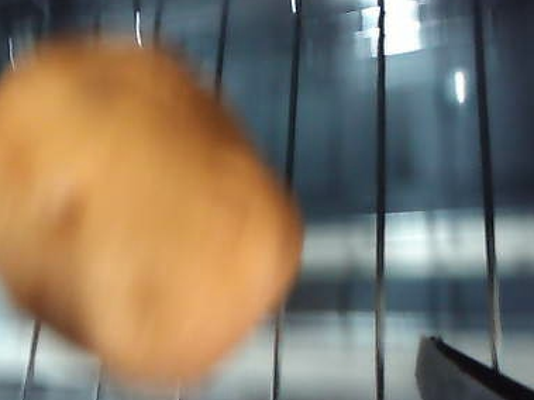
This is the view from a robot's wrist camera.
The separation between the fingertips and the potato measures 0.045 m.
